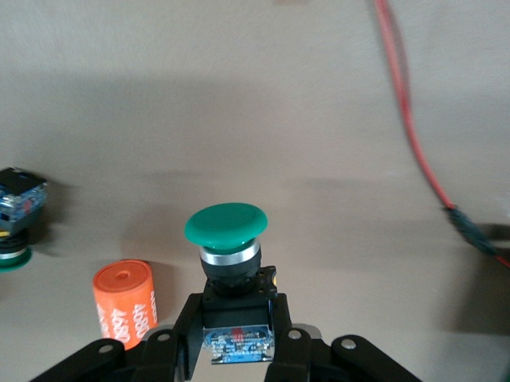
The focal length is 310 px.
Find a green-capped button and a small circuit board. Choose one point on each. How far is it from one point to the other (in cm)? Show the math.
Green-capped button: pixel (221, 227), depth: about 13.8 cm
Small circuit board: pixel (243, 344), depth: about 14.9 cm
Gap in the image plane: about 5.9 cm
Depth gap = 14.9 - 13.8 = 1.1 cm
Straight-line distance = sqrt(gap in the image plane^2 + depth gap^2) = sqrt(5.9^2 + 1.1^2) = 6.0 cm
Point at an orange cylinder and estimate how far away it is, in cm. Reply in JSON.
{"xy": [123, 286], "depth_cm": 24.7}
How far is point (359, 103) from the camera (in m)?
0.22
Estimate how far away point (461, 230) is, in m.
0.25
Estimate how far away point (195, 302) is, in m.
0.15
